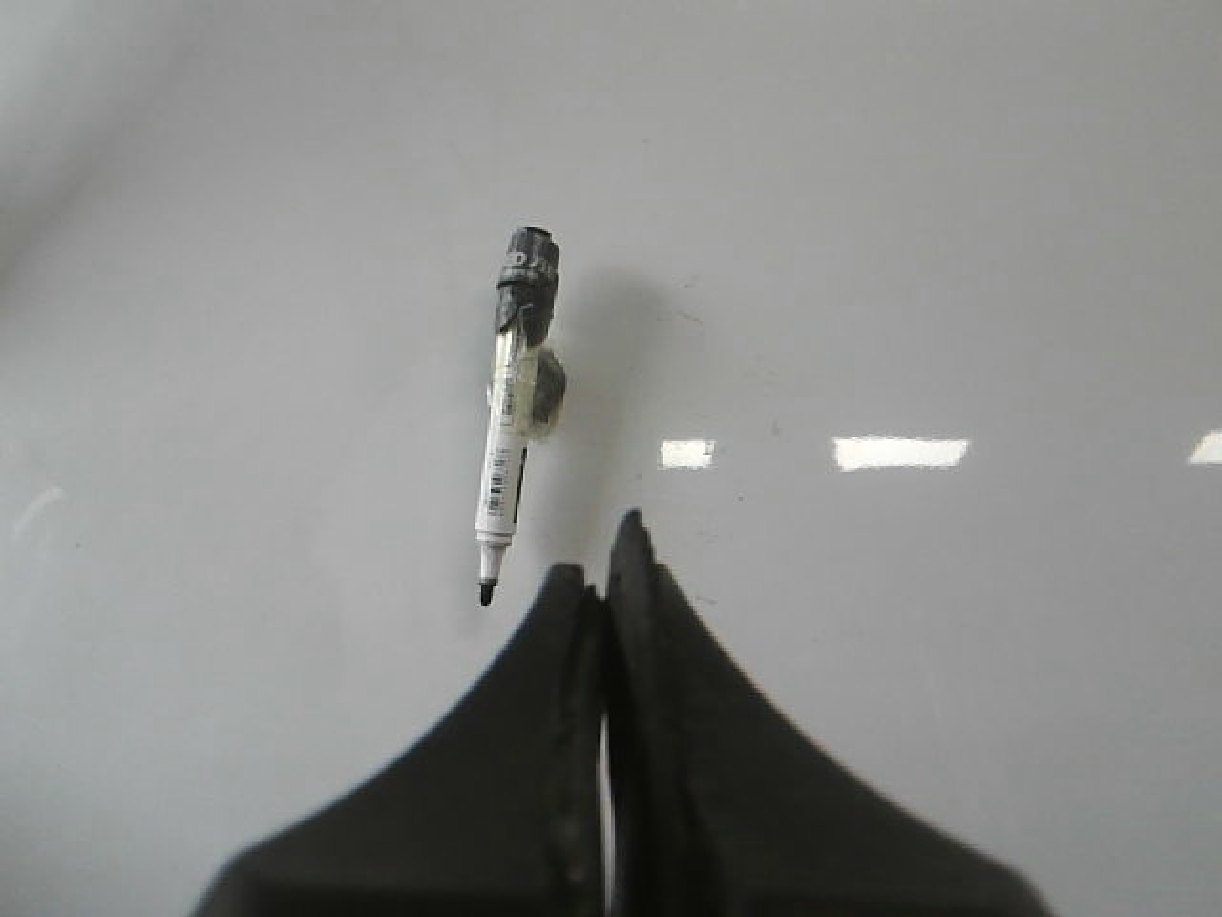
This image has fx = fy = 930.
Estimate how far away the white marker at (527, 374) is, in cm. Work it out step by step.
True size ~ 10.9 cm
Endpoints: (513, 538), (541, 230)
Size in pixels = sqrt((541 - 513)**2 + (538 - 230)**2) = 309 px
Distance = focal length * true size / size in pixels = 930 * 10.9 / 309 = 32.8 cm
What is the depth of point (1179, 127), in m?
0.377
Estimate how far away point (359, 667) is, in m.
0.341
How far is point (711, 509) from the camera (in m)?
0.351
